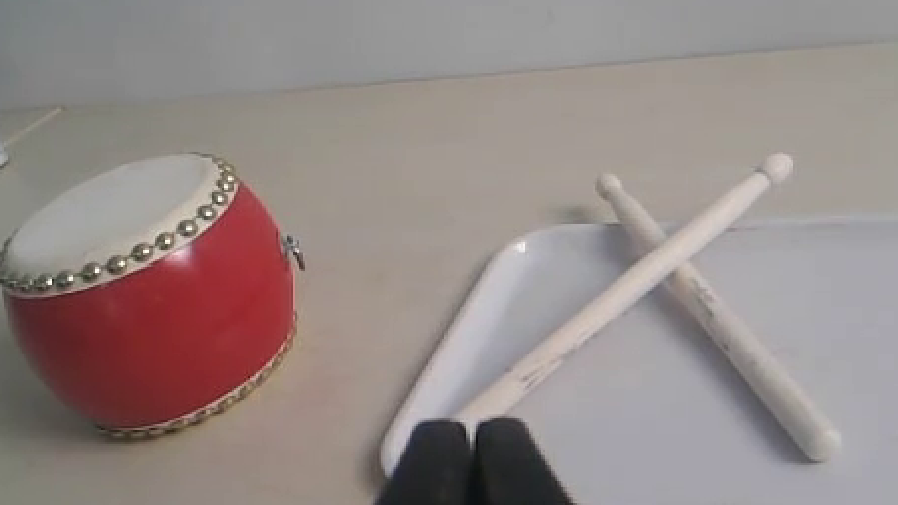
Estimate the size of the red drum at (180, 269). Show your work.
Actual span ≈ 13.0 cm
Endpoints: (47, 385), (258, 202)
Apparent span = √((258 - 47)² + (385 - 202)²) = 279 px
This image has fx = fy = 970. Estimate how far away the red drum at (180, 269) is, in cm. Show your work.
Distance = focal length · actual span / apparent span = 970 · 13.0 / 279 = 45.2 cm
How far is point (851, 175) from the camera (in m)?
0.52
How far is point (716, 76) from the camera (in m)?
0.67
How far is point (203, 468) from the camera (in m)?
0.46
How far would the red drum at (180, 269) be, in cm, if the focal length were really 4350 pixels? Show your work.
Distance = focal length · actual span / apparent span = 4350 · 13.0 / 279 = 202.7 cm
